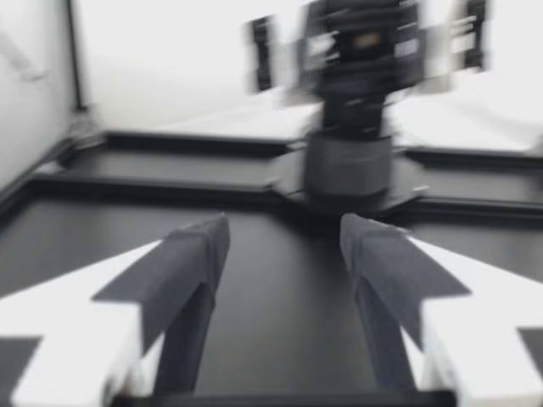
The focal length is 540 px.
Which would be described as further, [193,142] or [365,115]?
[193,142]

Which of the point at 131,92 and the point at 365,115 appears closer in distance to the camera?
the point at 365,115

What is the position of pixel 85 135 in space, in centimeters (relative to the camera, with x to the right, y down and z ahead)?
(-31.6, -10.2, 84.1)

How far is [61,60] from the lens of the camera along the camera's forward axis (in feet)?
2.643

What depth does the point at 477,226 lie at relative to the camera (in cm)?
63.9

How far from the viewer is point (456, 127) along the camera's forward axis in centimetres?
90.8

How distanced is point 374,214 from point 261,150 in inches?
10.24

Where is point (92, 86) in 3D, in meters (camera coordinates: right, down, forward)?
(-0.315, -0.184, 0.867)

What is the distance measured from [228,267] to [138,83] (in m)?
0.449

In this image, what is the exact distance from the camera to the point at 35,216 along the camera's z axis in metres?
0.645

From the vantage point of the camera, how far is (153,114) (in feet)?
2.972

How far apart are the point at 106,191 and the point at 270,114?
1.194 feet

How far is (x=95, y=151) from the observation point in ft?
2.699

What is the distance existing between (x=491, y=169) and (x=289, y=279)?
395mm

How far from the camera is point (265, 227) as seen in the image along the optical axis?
632mm

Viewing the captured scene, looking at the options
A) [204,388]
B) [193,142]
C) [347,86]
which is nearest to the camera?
[204,388]

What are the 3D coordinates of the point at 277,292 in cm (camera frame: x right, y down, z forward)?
(-1.1, 8.9, 52.9)

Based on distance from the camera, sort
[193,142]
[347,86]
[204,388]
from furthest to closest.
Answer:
[193,142]
[347,86]
[204,388]

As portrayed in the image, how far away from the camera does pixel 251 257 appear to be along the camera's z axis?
0.578 metres

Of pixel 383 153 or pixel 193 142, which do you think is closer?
pixel 383 153

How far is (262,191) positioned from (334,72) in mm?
204

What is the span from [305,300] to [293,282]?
0.031 metres

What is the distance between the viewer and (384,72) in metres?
0.535
